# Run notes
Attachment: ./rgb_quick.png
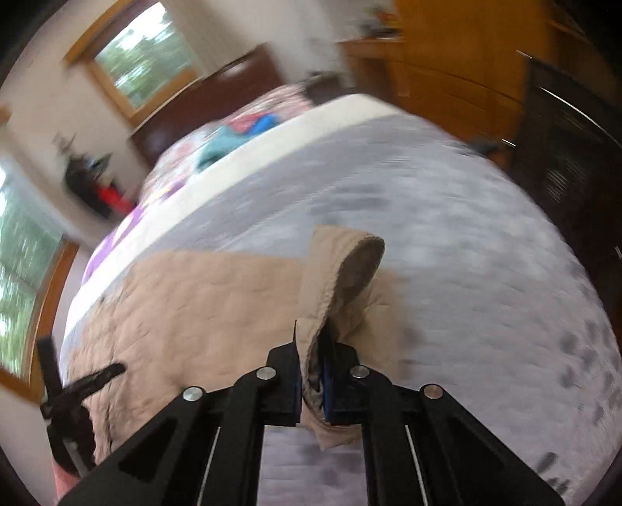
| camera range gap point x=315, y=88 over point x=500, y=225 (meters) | 1.683 |
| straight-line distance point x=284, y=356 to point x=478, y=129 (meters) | 1.524 |
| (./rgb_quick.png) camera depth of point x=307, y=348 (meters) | 0.089 |
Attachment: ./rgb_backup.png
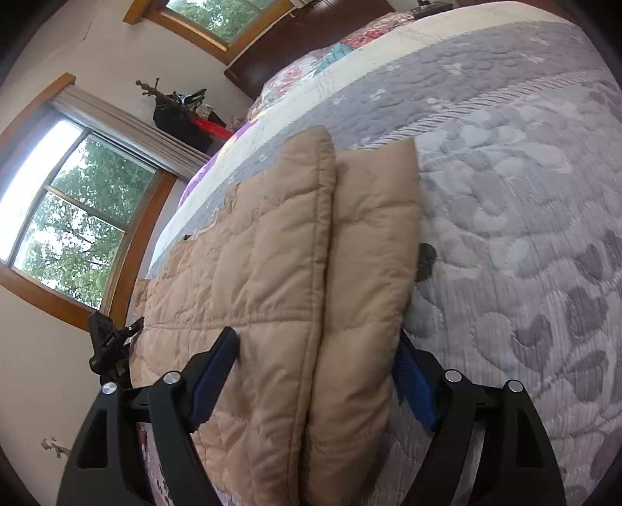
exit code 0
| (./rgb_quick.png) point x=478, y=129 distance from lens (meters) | 0.947 |
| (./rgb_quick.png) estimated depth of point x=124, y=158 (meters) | 1.926 |
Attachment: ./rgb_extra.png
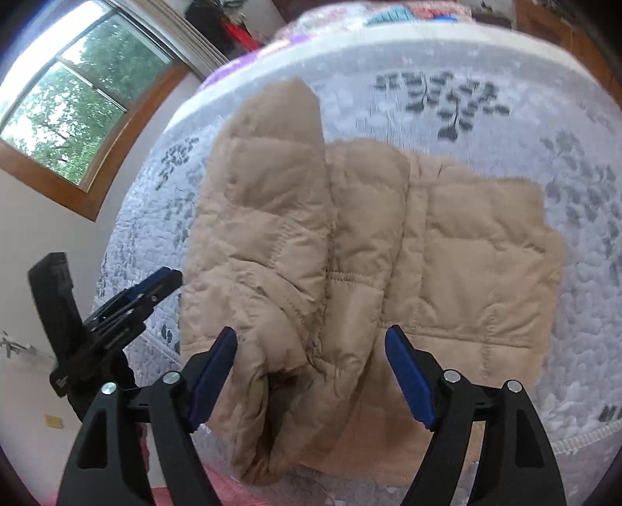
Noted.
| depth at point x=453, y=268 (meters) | 0.130 |
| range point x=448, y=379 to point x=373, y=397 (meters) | 0.082 |
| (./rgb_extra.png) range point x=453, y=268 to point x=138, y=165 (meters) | 1.791 |
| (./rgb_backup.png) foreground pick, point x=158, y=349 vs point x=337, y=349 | point x=337, y=349 |
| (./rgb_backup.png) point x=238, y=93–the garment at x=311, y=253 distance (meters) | 2.863 |
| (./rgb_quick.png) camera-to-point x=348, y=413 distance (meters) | 0.062 |
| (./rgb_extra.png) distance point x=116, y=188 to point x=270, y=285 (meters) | 1.647 |
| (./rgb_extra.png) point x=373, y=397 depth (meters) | 0.133 |
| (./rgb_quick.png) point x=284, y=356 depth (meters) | 0.088 |
